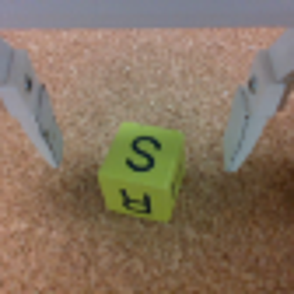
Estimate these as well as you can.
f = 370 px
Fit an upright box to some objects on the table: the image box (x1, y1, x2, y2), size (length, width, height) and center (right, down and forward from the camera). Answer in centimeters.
yellow-green letter cube: [98, 122, 186, 220], [3.5, 3.4, 3.5], [0.0, 1.4, 18.8] cm

